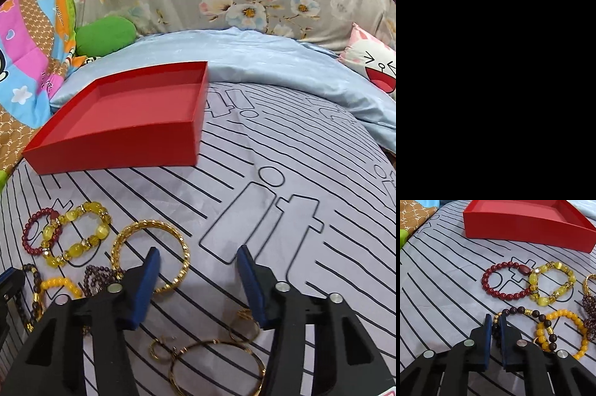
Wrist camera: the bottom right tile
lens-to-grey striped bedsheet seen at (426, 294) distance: 14.1 cm
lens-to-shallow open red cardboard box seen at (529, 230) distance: 17.8 cm
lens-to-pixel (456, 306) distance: 13.7 cm
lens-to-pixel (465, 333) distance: 12.3 cm
